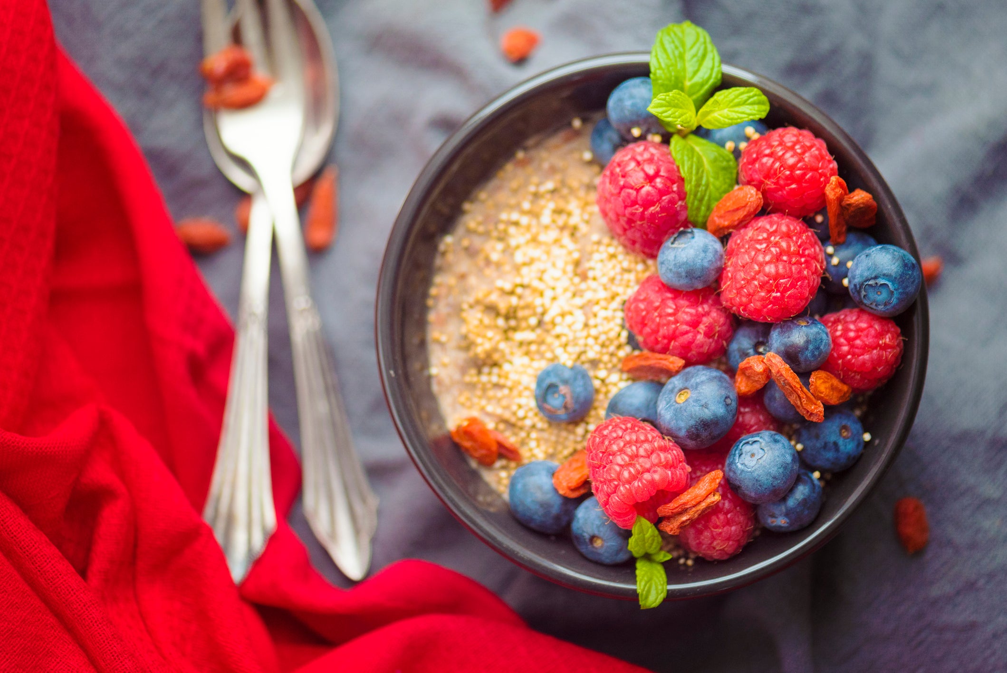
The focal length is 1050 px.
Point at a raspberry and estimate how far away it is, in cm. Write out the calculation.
Pixel: (633, 470)
Edges: (609, 418), (656, 519)
Span in the image = sqrt((656 - 609)**2 + (519 - 418)**2) = 111 px
Real span ~ 2.3 cm
Distance = focal length * real span / span in the image = 1050 * 2.3 / 111 = 21.8 cm
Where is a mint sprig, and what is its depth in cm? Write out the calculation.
Pixel: (698, 108)
Edges: (684, 21), (704, 225)
Span in the image = sqrt((704 - 684)**2 + (225 - 21)**2) = 205 px
Real span ~ 4.5 cm
Distance = focal length * real span / span in the image = 1050 * 4.5 / 205 = 23.0 cm
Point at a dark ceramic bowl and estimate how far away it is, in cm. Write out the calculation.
Pixel: (413, 364)
Edges: (405, 202), (864, 497)
Span in the image = sqrt((864 - 405)**2 + (497 - 202)**2) = 546 px
Real span ~ 12.9 cm
Distance = focal length * real span / span in the image = 1050 * 12.9 / 546 = 24.8 cm
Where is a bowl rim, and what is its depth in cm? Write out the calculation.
Pixel: (419, 438)
Edges: (387, 245), (890, 463)
Span in the image = sqrt((890 - 387)**2 + (463 - 245)**2) = 548 px
Real span ~ 12.7 cm
Distance = focal length * real span / span in the image = 1050 * 12.7 / 548 = 24.3 cm
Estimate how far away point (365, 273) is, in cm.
30.5
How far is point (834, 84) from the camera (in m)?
0.29
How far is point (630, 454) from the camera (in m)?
0.22
